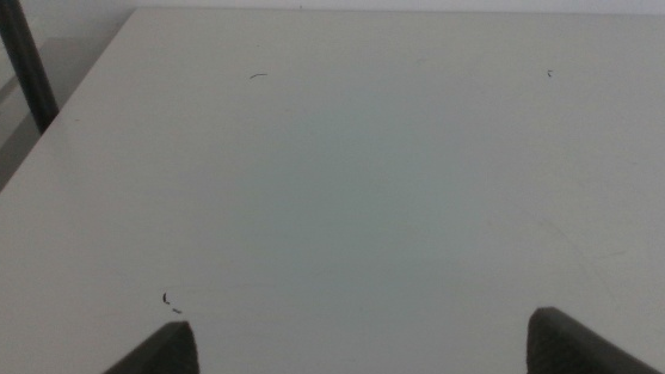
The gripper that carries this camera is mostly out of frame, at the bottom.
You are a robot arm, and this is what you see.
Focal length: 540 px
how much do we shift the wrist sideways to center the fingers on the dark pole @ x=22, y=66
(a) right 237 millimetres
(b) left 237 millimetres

b

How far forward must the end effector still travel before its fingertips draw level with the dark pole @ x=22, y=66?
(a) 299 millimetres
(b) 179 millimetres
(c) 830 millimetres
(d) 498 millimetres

a

